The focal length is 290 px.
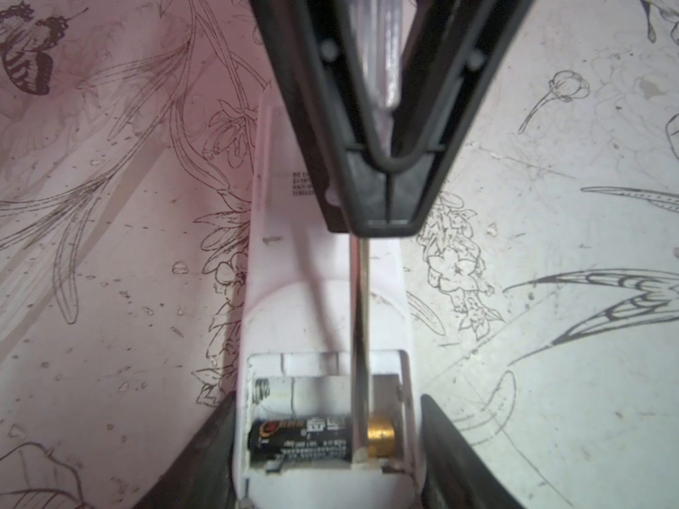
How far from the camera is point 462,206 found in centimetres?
12.9

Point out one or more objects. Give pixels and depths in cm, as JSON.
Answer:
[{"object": "battery", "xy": [302, 437], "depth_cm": 8.4}, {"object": "remote", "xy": [316, 308], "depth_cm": 9.2}]

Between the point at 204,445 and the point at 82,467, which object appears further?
the point at 82,467

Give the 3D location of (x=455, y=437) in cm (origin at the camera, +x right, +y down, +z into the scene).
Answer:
(2.9, 4.3, 7.5)

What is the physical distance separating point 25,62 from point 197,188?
134 mm

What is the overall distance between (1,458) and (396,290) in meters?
0.140

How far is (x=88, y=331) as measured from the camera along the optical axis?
0.105 m

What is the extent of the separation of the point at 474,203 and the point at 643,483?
10.2 centimetres

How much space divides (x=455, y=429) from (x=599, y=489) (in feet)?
0.202

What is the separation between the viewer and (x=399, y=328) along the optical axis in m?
0.091

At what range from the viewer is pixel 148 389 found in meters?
0.099

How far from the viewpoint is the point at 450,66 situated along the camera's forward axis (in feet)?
0.164

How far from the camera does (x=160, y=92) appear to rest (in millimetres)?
145

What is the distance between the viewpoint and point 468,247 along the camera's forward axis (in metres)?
0.122

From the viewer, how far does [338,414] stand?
9.2cm

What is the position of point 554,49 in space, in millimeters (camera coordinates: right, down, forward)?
(121, -108, 164)

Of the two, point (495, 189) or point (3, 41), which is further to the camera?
point (3, 41)

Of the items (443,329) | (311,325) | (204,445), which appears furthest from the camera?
(443,329)
